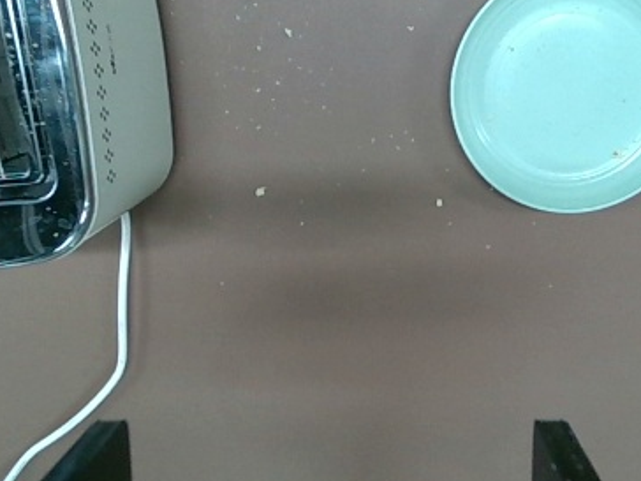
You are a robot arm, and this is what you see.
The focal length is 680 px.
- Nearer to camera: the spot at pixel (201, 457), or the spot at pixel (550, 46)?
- The spot at pixel (550, 46), I think.
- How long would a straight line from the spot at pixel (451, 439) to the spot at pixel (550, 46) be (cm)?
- The distance is about 36.4 cm.
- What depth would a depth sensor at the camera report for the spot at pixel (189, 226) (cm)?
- It's about 59.9 cm away.
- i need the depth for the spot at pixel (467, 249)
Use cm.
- About 58.4 cm.
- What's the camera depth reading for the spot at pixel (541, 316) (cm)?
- About 59.7 cm from the camera.
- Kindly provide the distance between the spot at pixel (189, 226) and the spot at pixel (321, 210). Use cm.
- roughly 11.5 cm
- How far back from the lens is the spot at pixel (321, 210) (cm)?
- About 58.4 cm.
